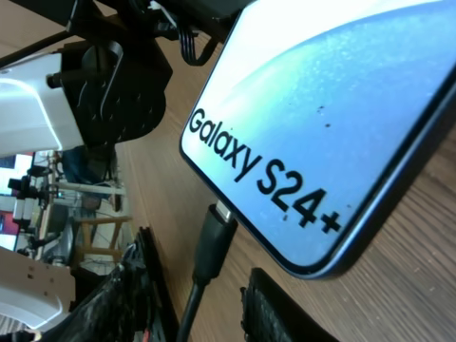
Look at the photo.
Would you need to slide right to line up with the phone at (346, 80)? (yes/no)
Yes.
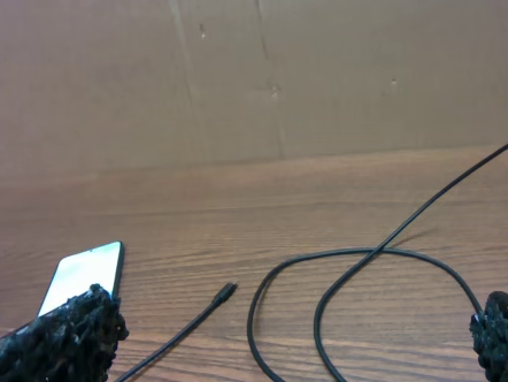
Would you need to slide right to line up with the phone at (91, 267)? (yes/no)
No.
